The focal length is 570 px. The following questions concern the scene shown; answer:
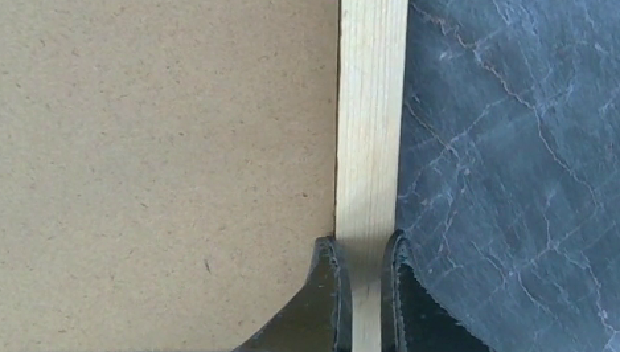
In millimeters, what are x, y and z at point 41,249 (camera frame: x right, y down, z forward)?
(-71, 20, 161)

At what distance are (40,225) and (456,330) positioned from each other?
119 millimetres

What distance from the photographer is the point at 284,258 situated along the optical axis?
0.16 meters

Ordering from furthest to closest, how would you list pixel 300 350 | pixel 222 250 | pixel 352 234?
1. pixel 222 250
2. pixel 352 234
3. pixel 300 350

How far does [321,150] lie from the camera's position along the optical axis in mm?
152

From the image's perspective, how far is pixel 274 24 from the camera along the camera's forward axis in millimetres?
140

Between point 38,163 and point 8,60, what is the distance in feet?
0.09

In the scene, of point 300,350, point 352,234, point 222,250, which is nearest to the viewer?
point 300,350

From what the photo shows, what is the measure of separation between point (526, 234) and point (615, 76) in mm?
51

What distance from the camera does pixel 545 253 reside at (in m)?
0.17

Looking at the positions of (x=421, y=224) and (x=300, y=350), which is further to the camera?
(x=421, y=224)

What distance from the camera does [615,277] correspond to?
16.8cm

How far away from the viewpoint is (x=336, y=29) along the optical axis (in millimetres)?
140

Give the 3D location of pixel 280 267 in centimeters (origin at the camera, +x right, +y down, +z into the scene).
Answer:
(-0.8, 2.6, 16.3)

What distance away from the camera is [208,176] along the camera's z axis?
154 mm

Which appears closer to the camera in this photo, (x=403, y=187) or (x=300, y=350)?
(x=300, y=350)

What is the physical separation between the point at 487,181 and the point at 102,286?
0.365 ft

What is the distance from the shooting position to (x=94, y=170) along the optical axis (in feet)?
0.51

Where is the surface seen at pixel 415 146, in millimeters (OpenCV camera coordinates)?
(29, -8, 156)

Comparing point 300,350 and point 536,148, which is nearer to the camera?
point 300,350

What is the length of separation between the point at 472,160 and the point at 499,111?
0.050ft

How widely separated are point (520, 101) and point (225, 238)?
8.9 centimetres

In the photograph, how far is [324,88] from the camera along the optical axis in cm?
14.6
